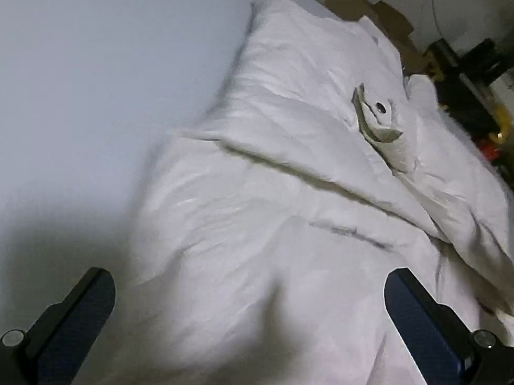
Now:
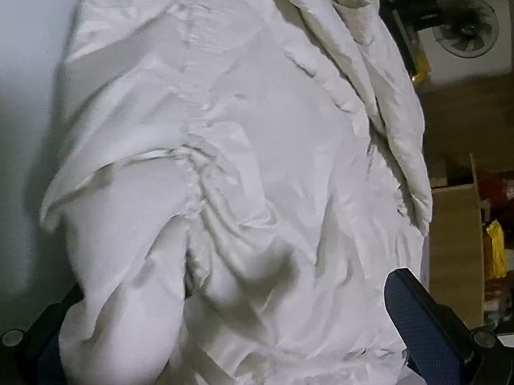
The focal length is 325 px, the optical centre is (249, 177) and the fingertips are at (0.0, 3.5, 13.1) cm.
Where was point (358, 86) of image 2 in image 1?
[408, 218]
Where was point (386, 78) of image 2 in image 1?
[436, 200]
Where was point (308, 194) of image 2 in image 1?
[350, 350]
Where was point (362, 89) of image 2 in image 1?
[413, 219]
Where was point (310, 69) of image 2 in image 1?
[350, 227]
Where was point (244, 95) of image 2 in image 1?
[266, 297]
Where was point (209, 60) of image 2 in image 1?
[225, 282]
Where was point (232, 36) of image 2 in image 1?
[249, 247]
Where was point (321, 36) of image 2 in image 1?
[355, 192]
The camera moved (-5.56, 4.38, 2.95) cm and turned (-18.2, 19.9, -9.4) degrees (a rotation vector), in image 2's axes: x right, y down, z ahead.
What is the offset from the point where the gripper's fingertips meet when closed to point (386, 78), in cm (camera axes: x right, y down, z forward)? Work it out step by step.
In image 1: (436, 200)
Lens distortion: too large to triangulate
Depth ~ 30.8 cm
Right of the camera ~ 14.4 cm
Down from the camera ~ -10.4 cm
Offset = (right, down, depth) - fingertips = (14.4, -10.4, 30.8) - (0.0, 3.5, 13.1) = (14.4, -13.9, 17.7) cm
If I closed now, would that point be between the fingertips? no
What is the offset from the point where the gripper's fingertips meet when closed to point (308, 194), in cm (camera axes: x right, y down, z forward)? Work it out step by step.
In image 1: (350, 350)
Lens distortion: too large to triangulate
Depth ~ 19.2 cm
Right of the camera = (x - centre x) * depth / focal length = (308 - 249) * 19.2 / 325 = 3.5 cm
Down from the camera = (y - centre y) * depth / focal length = (194 - 177) * 19.2 / 325 = 1.0 cm
Offset = (right, down, depth) - fingertips = (3.5, 1.0, 19.2) - (0.0, 3.5, 13.1) = (3.5, -2.5, 6.1) cm
If I closed now, would that point be between the fingertips? no
